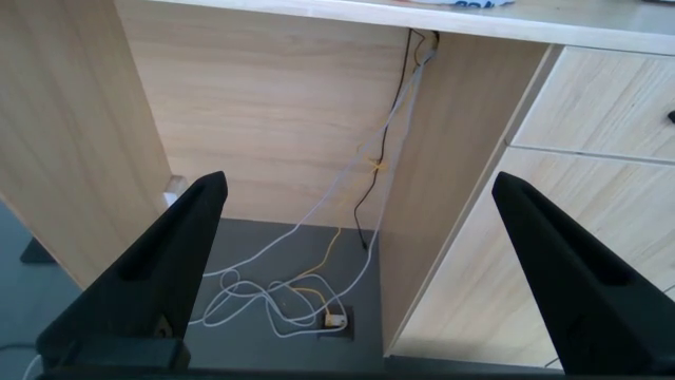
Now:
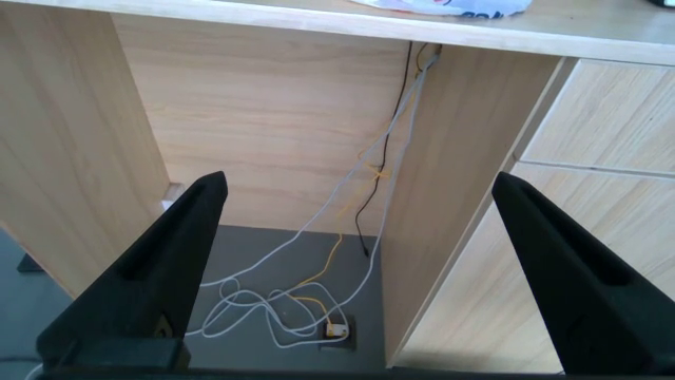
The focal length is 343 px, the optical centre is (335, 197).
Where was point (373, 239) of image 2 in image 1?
[371, 232]
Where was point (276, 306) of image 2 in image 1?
[276, 297]
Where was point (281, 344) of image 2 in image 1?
[280, 333]
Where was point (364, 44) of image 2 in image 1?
[363, 38]
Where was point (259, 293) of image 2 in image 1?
[259, 284]
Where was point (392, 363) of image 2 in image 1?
[390, 352]
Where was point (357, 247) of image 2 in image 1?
[355, 240]
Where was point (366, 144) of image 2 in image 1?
[366, 137]
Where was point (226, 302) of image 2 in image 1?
[226, 292]
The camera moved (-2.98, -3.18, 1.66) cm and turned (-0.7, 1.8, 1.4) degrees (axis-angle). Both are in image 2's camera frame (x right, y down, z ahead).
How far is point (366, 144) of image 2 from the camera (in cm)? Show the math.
Same point in image 1: (366, 137)
Lens distortion: small
Corrected for the turn = (366, 137) rotated by (0.7, -1.8, -1.4) degrees = (354, 132)
Shift in x = 354 - 366 = -12 px
Pixels from centre = 354 - 335 = 19 px
Depth = (focal length * move right - pixels from centre * move ahead) / shift = (343 * (-2.98) - 19 * 1.66) / (-12) = (-1022.14 - 31.54) / (-12) = -1053.68 / (-12) = 87.8 cm
